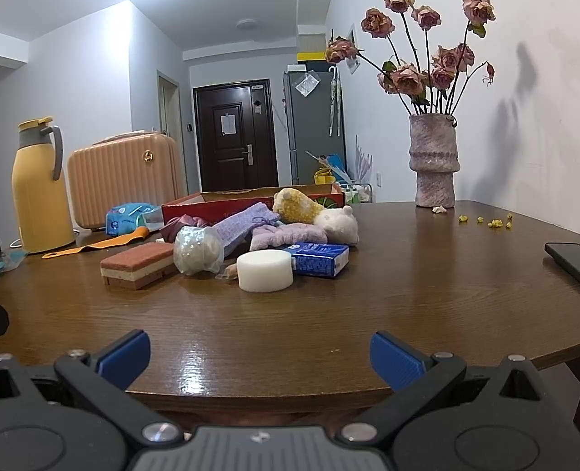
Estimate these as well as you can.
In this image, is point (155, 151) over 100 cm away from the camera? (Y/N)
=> N
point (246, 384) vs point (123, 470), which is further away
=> point (246, 384)
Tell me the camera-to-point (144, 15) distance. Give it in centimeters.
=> 290.8
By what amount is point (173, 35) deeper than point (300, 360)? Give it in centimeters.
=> 343.1
